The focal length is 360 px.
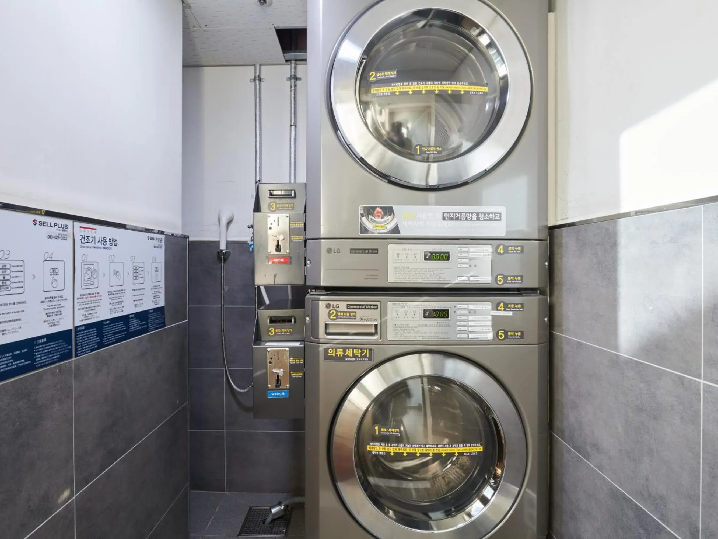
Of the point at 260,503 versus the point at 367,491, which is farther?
the point at 260,503

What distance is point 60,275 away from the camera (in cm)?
82

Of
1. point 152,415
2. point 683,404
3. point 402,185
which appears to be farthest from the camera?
point 152,415

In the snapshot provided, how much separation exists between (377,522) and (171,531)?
898mm

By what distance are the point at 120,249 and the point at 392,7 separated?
104 cm

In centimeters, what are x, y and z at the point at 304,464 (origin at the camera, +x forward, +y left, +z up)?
(179, 28, -98)

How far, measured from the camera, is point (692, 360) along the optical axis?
62 cm

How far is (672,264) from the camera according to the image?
662 millimetres

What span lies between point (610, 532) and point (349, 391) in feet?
2.14

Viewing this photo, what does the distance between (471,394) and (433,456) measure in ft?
0.70

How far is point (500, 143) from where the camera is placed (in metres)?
1.01

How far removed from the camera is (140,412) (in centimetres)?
113

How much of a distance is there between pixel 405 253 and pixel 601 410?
0.58 m

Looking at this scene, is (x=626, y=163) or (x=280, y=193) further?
(x=280, y=193)

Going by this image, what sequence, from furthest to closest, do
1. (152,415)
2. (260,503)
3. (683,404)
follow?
(260,503) > (152,415) > (683,404)

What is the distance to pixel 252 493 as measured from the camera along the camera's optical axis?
1.83 meters

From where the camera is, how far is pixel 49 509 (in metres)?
0.77

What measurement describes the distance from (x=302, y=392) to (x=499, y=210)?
0.81 m

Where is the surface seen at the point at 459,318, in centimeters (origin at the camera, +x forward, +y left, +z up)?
(102, -28, -14)

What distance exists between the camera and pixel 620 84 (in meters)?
0.80

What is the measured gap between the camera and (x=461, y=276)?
1.02m

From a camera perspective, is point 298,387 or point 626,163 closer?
point 626,163

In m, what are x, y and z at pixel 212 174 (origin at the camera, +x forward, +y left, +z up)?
(1.86, 0.78, 0.50)
